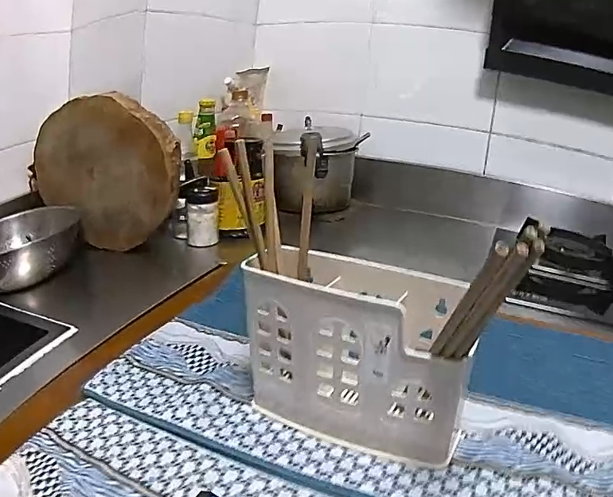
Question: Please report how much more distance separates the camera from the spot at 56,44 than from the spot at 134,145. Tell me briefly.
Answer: by 15.1 centimetres

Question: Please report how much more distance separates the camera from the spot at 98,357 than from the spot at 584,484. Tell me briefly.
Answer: by 23.3 centimetres

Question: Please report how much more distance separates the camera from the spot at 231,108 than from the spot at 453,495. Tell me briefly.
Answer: by 61.3 centimetres

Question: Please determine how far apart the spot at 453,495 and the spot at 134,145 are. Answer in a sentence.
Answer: I'd say 76.0 centimetres.

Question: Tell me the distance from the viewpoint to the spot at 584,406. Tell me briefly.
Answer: Estimated at 42.5 centimetres.

